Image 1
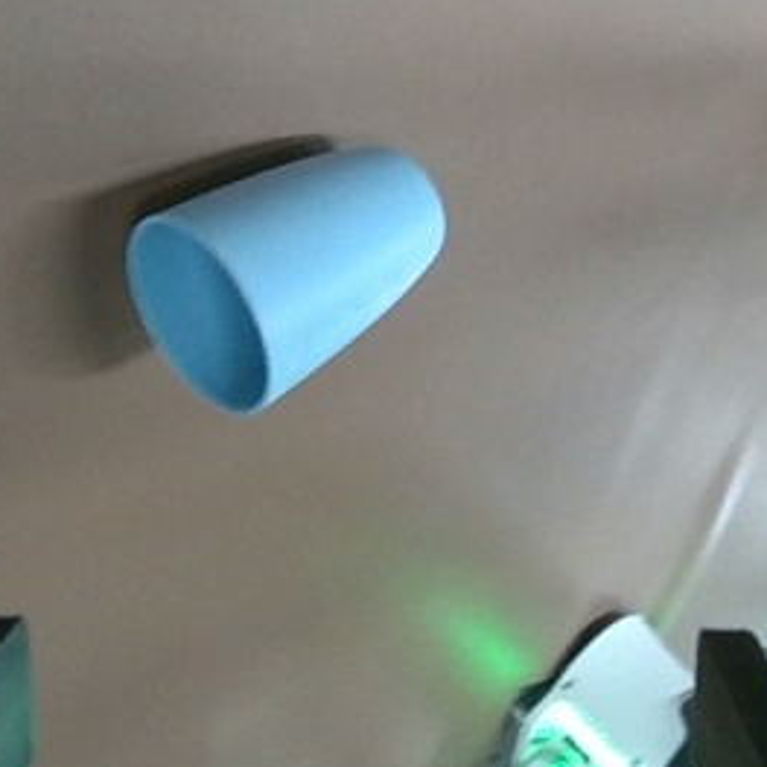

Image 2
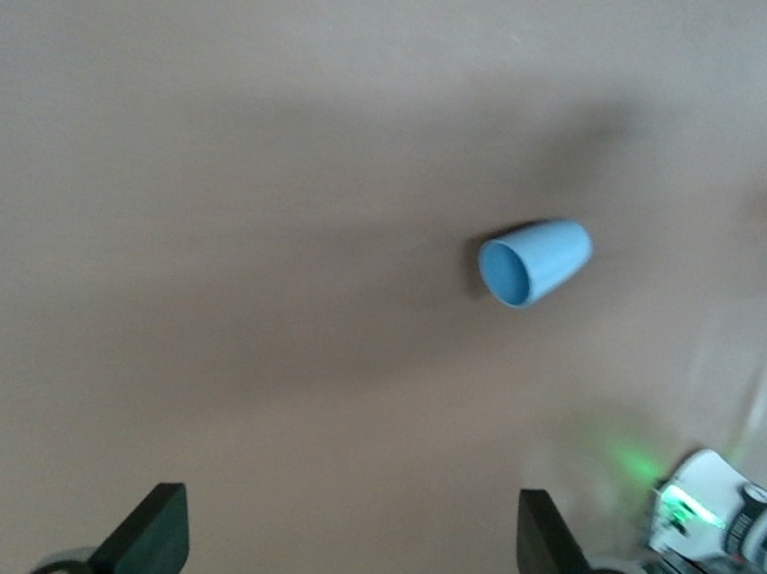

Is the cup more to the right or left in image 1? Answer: Left.
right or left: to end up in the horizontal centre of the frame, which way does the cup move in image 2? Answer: Left.
